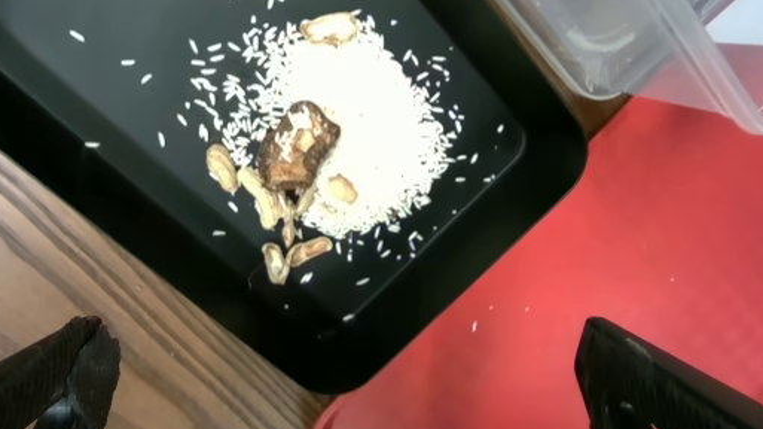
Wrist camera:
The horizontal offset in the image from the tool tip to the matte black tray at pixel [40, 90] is 5.6 inches left.
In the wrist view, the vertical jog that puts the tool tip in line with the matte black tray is 0.4 inches up.
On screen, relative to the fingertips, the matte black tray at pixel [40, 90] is higher.
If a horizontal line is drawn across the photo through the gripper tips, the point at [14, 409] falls below it.
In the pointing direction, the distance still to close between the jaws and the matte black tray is 5.7 inches.
